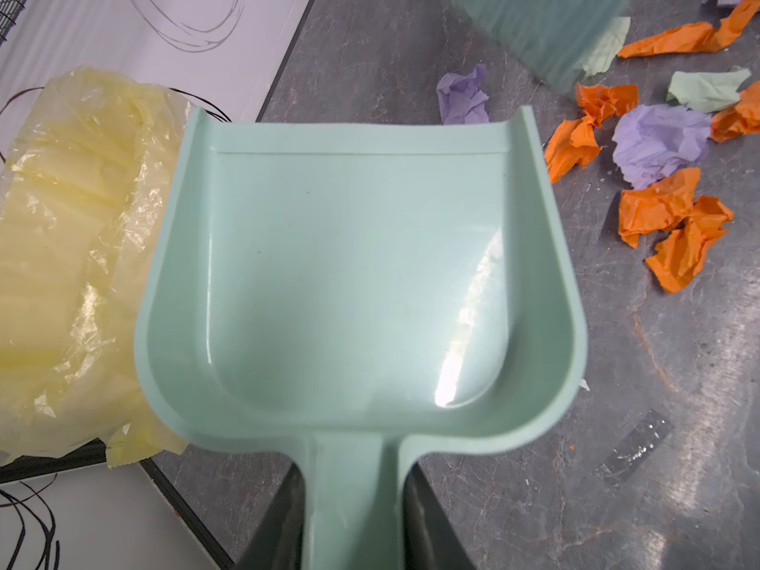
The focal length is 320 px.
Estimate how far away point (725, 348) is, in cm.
25.7
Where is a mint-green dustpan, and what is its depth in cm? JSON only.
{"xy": [356, 276], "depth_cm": 13.1}
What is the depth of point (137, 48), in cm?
44.6
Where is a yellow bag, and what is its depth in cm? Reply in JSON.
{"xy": [50, 247], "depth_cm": 23.1}
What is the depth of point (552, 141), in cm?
34.9
